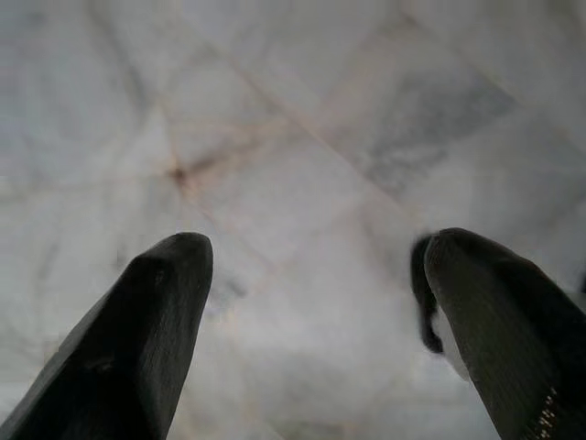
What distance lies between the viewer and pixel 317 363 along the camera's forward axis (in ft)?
2.228

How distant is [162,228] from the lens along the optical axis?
73.7 cm

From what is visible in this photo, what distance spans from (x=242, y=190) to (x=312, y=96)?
0.700 ft

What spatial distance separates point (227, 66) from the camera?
27.89 inches

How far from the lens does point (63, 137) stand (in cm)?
84.0

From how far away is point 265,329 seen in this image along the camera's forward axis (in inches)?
27.30

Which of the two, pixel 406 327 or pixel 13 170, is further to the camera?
pixel 13 170

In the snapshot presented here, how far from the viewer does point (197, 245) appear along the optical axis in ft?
0.306

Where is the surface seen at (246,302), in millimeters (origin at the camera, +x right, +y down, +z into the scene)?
(-91, 155, 698)

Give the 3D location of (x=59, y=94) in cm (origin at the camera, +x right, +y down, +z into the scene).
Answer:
(-54.4, -28.8, 84.7)

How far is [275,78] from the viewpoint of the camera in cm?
67.9

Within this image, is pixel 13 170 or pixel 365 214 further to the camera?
pixel 13 170

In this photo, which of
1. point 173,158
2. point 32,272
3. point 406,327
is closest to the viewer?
point 406,327

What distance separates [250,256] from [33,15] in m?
0.781

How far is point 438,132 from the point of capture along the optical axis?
0.638m

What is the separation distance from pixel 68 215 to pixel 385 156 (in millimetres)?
702

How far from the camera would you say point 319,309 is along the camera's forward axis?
0.676 metres

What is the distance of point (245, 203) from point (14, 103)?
0.642 metres

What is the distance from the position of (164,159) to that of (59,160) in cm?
28.9

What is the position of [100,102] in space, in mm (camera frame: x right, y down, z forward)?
(-437, -264, 824)

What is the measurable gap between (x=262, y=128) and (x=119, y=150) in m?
0.339

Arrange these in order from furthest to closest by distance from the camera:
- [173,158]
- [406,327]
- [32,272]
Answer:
1. [32,272]
2. [173,158]
3. [406,327]
